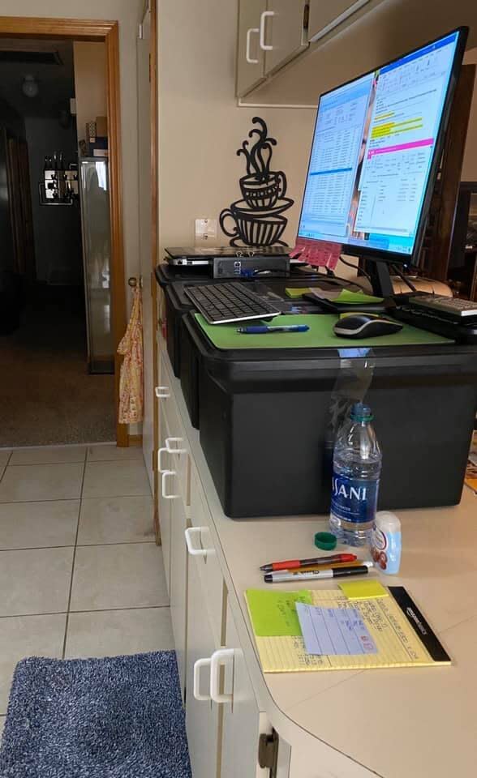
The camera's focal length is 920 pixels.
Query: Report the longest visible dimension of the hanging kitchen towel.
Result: around 0.50 metres
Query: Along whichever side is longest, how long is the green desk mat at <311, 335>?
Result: 0.38 metres or so.
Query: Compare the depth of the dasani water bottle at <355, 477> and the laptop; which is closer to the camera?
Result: The dasani water bottle, by the look of it.
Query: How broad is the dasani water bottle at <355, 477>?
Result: Somewhere near 0.07 metres.
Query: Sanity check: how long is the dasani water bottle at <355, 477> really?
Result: Roughly 0.20 metres at its longest.
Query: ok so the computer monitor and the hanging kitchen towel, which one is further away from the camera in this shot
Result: The hanging kitchen towel sits farther back.
